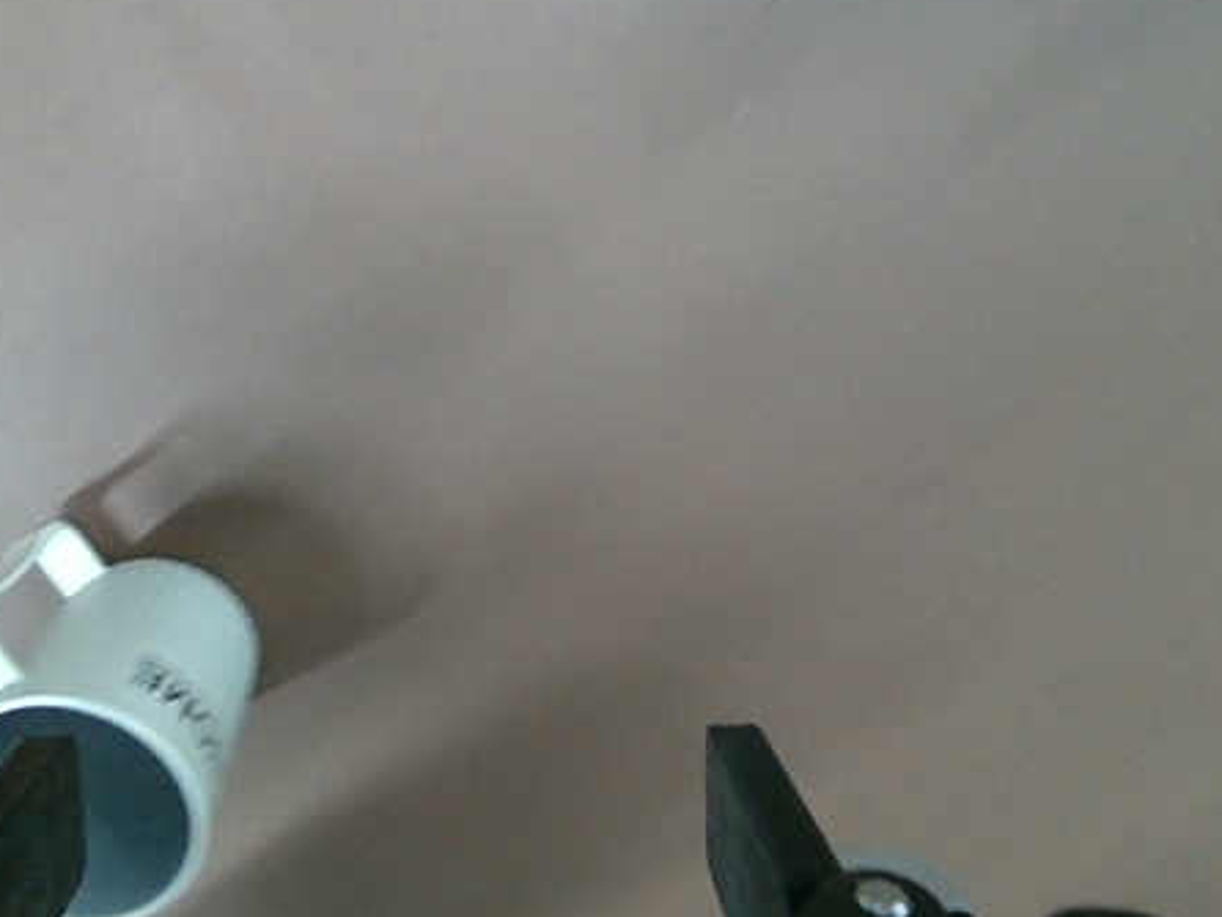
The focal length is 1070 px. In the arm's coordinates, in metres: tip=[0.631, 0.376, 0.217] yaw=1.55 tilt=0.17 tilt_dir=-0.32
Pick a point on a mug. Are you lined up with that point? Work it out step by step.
Mug: at (144, 657)
Going straight down, the gripper lands at: (464, 357)
Offset right in the picture ~ -0.091 m
Offset up in the picture ~ -0.065 m
Picture right, in the arm's axes = (cos(yaw), sin(yaw)) = (cos(1.55), sin(1.55)) = (0.021, 1.000)
Picture up, in the arm's axes = (-sin(yaw), cos(yaw)) = (-1.000, 0.021)
Move = offset right * picture right + offset up * picture up = -0.091 * (0.021, 1.000) + (-0.065) * (-1.000, 0.021) = (0.063, -0.092) m
New position = tip + move = (0.631, 0.376) + (0.063, -0.092) = (0.694, 0.284) m
Length of the move = sqrt(0.063**2 + (-0.092)**2) = 0.112 m
Lined up (within 0.02 m)? 0.112 >= 0.02, so no
